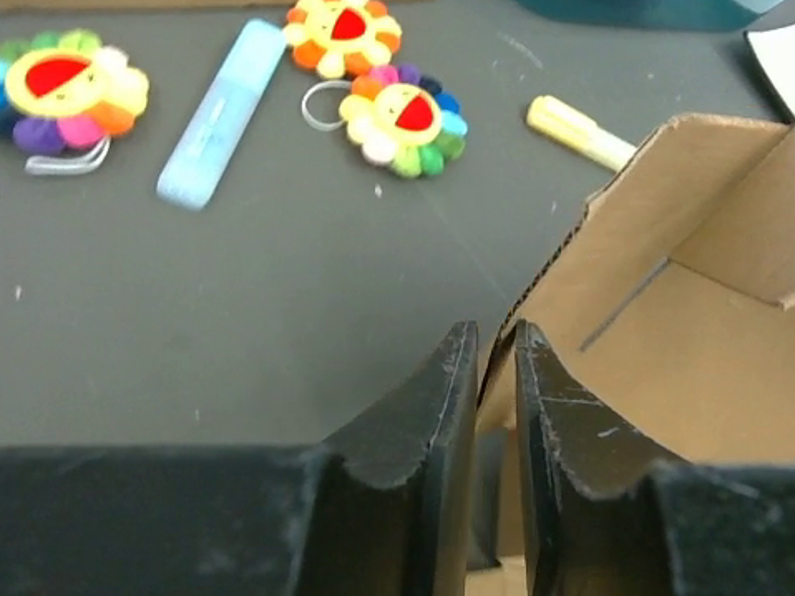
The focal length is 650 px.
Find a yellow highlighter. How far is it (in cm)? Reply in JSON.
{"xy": [550, 117], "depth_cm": 42.4}
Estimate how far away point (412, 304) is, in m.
0.330
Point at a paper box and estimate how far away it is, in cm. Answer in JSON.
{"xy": [755, 294], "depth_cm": 16.2}
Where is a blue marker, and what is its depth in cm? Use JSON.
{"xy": [191, 175], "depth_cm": 29.8}
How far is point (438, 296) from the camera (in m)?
0.339
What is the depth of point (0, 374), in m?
0.241
